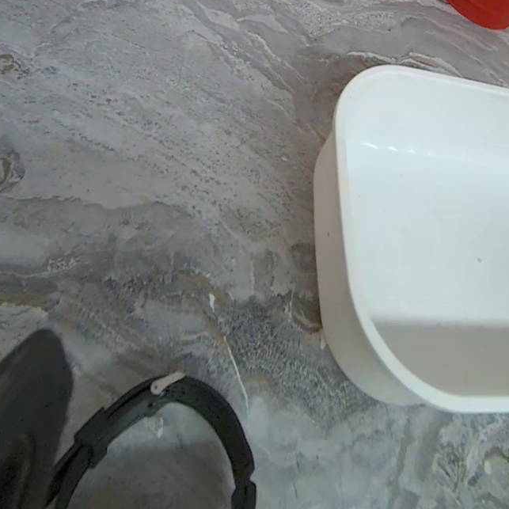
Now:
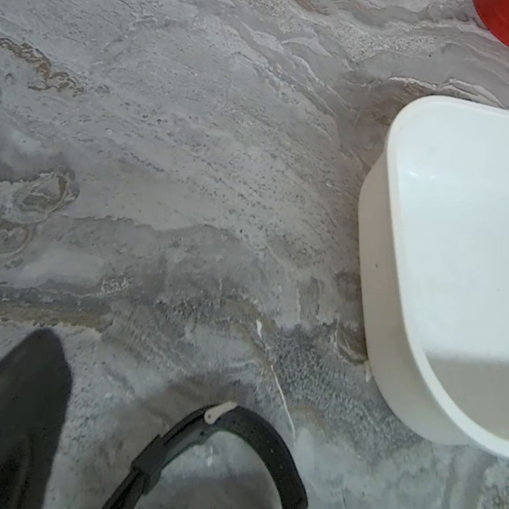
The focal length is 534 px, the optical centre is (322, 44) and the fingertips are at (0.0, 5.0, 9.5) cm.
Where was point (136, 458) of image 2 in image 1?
[79, 431]
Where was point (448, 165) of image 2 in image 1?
[401, 134]
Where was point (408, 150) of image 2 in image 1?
[358, 120]
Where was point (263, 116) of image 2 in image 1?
[217, 93]
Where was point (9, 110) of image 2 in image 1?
out of view
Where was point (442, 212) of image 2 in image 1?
[395, 181]
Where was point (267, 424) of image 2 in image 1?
[217, 394]
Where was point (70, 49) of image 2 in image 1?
[14, 31]
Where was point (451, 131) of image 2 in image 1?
[404, 100]
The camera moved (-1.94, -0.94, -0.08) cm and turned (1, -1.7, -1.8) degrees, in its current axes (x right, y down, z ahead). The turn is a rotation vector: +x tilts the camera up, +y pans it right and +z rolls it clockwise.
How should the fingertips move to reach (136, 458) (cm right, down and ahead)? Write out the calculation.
Same point in image 1: (79, 431)
Lens distortion: small
With the camera's turn undone = (79, 431) rotated by (-1, 1.7, 1.8) degrees = (83, 432)
Disparity in x = 83 − 136 = -53 px
Pixels from centre = 83 − 322 = -239 px
Depth = (focal length × move right − pixels from centre × move ahead) ÷ disparity = (534 × (-1.94) − (-239) × (-0.08)) ÷ (-53) = (-1035.96 − 19.12) ÷ (-53) = -1055.08 ÷ (-53) = 19.9 cm
Right of the camera ≈ -6.9 cm
Down from the camera ≈ 14.4 cm
From the fingertips = (right, down, depth) − fingertips = (-6.9, 14.4, 19.9) − (0.0, 5.0, 9.5) = (-6.9, 9.4, 10.4) cm
Between the fingers? no
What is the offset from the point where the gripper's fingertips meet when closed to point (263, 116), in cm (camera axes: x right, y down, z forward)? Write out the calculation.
Same point in image 1: (217, 93)
Lens distortion: small
With the camera's turn undone = (217, 93) rotated by (-1, 1.7, 1.8) degrees = (232, 99)
Disparity in x = 232 − 263 = -31 px
Pixels from centre = 232 − 322 = -90 px
Depth = (focal length × move right − pixels from centre × move ahead) ÷ disparity = (534 × (-1.94) − (-90) × (-0.08)) ÷ (-31) = (-1035.96 − 7.2) ÷ (-31) = -1043.16 ÷ (-31) = 33.7 cm
Right of the camera ≈ -3.7 cm
Down from the camera ≈ 4.3 cm
From the fingertips = (right, down, depth) − fingertips = (-3.7, 4.3, 33.7) − (0.0, 5.0, 9.5) = (-3.7, -0.7, 24.2) cm
Between the fingers? no
